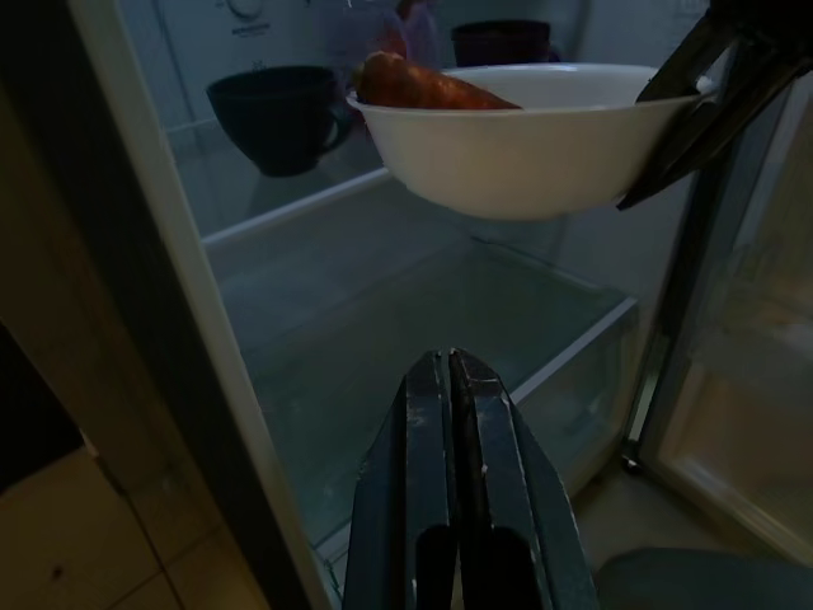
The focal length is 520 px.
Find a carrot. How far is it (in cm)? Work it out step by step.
Pixel: (390, 81)
Endpoints: (353, 75), (488, 91)
Size in the image = √((488 − 353)² + (91 − 75)²) = 136 px
Actual size ≈ 6.4 cm
Depth = focal length × actual size ÷ size in the image = 520 × 6.4 ÷ 136 = 24.5 cm
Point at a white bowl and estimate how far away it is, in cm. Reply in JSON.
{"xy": [568, 153], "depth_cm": 18.5}
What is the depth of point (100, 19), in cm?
14.5
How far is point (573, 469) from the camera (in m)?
0.67
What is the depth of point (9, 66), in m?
0.15
